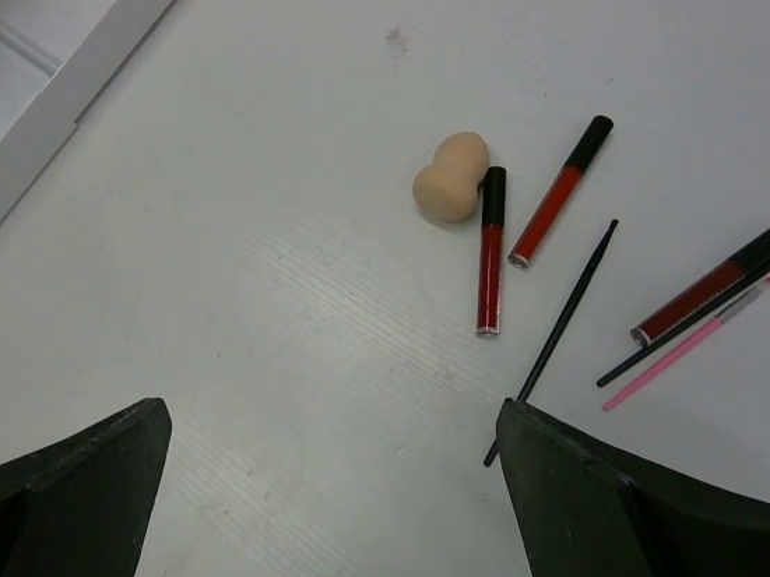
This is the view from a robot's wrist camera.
camera-frame move from the red-and-black pencil at [705, 296] to the black brush at [565, 320]: 7 cm to the left, 1 cm down and 2 cm forward
As seen in the photo, from the black-capped red tube at [491, 252] the gripper is off to the left.
The horizontal direction the black-capped red tube at [491, 252] must move in the image to reach the pink stick at [675, 358] is right.
In image terms, the vertical direction the pink stick at [675, 358] must move to reach the black-capped red tube at [491, 252] is up.
